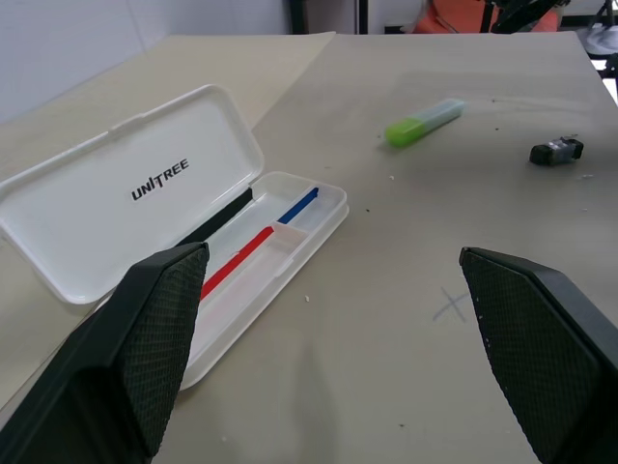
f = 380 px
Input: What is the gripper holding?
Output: The gripper is open and isn't holding anything.
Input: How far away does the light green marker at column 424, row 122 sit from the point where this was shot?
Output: 0.399 m from the camera.
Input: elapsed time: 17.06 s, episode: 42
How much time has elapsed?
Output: 17.06 s
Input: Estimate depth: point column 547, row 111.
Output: It's 0.420 m away.
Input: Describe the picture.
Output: An open white plastic case with coloured strips inside sits on a table near a green-and-clear object and a small black item, with two dark gripper fingers in the foreground.
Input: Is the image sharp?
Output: It is somewhat soft and grainy, but the main objects are clear enough to make out.
